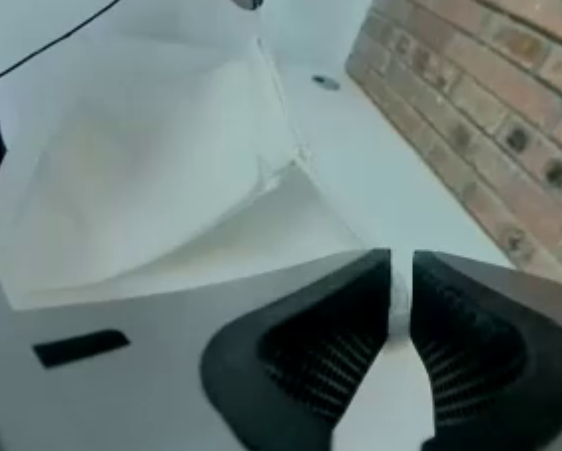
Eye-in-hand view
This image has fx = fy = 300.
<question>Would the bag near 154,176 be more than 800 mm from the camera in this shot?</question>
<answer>No.</answer>
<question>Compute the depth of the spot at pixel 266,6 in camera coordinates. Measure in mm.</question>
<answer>I'd say 581 mm.</answer>
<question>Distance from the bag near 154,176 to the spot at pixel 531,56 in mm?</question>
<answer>511 mm</answer>
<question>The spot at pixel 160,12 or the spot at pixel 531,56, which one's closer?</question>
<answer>The spot at pixel 531,56 is in front.</answer>
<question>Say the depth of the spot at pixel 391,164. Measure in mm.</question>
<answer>Estimated at 484 mm.</answer>
